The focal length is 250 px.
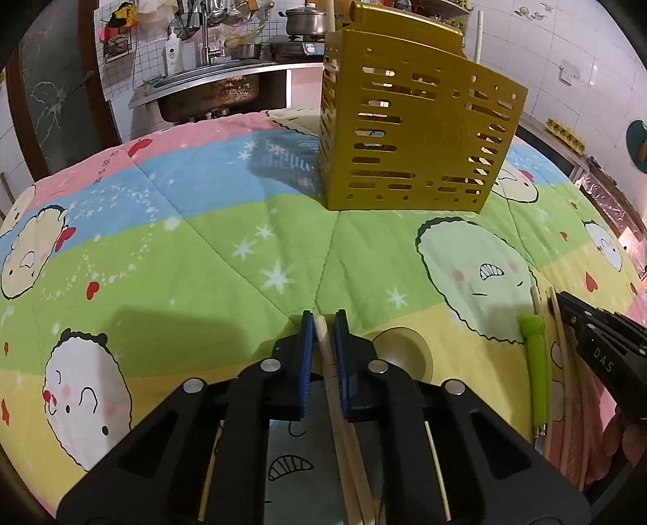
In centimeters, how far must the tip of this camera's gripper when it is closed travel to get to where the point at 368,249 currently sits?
5.7

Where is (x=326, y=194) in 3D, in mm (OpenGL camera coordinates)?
(2, 48, -185)

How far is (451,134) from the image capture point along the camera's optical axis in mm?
144

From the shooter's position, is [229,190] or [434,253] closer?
[434,253]

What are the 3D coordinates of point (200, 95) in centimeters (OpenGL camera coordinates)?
(-46.2, 60.8, -71.3)

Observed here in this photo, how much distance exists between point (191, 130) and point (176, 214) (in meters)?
0.166

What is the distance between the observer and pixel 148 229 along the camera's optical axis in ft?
0.517

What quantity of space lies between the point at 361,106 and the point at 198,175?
0.509 feet

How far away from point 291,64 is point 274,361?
41.33 inches

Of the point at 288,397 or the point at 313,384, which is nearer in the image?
the point at 288,397

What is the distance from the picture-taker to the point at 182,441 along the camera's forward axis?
0.130 ft

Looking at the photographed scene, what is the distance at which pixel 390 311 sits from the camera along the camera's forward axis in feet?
0.431

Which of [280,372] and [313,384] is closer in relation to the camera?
[280,372]

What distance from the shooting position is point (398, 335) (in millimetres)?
117

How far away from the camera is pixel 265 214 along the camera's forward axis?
174mm

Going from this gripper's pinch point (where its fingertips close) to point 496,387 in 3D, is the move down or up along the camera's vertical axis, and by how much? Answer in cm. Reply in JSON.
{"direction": "down", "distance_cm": 3.9}

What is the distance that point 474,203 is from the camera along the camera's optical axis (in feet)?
0.645

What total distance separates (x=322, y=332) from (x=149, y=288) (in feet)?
0.366

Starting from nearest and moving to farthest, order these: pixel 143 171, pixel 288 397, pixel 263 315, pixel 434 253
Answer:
pixel 288 397 → pixel 263 315 → pixel 434 253 → pixel 143 171

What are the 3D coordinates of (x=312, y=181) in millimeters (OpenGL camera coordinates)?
(-9, 64, -203)

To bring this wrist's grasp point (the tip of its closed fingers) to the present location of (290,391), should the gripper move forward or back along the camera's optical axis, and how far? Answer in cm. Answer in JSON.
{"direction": "back", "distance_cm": 6.5}

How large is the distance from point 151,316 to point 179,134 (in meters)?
0.247

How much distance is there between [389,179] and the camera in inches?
6.73

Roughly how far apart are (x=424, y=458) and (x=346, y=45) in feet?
0.553

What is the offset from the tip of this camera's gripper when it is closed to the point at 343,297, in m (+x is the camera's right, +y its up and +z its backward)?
(0.012, 0.012, -0.006)

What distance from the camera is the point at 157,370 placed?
0.101 metres

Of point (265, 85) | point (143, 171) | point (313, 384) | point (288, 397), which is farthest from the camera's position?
point (265, 85)
